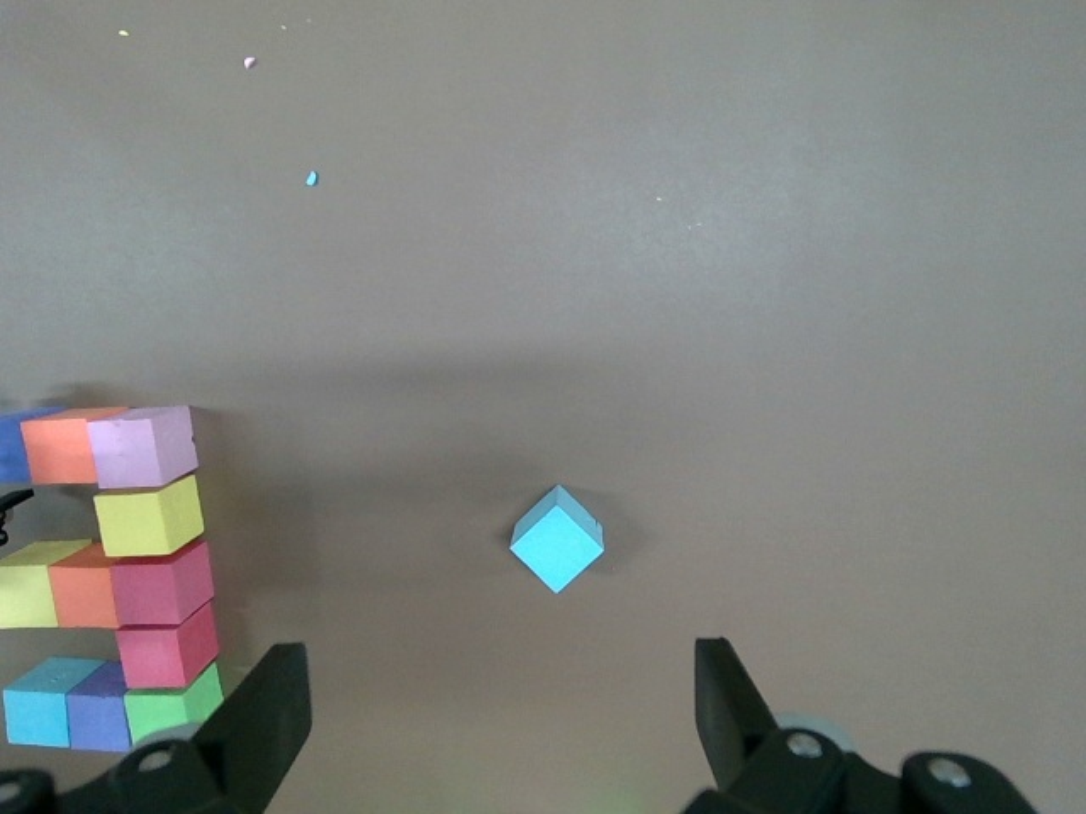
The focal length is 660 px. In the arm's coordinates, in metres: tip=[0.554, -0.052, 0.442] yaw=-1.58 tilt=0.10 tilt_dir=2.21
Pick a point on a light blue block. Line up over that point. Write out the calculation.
Light blue block: at (555, 538)
Where the gripper would land: (570, 387)
Offset right in the image: about -0.012 m
Offset up in the image: about -0.122 m
Image right, in the arm's axes = (cos(yaw), sin(yaw)) = (cos(-1.58), sin(-1.58)) = (-0.009, -1.000)
Image up, in the arm's axes = (-sin(yaw), cos(yaw)) = (1.000, -0.009)
Move = offset right * image right + offset up * image up = -0.012 * (-0.009, -1.000) + (-0.122) * (1.000, -0.009) = (-0.122, 0.013) m
Goal = tip + move = (0.554, -0.052) + (-0.122, 0.013) = (0.432, -0.039) m
Distance to move = sqrt((-0.122)^2 + 0.013^2) = 0.123 m
Lined up before moving (within 0.02 m)? 0.123 >= 0.02, so no
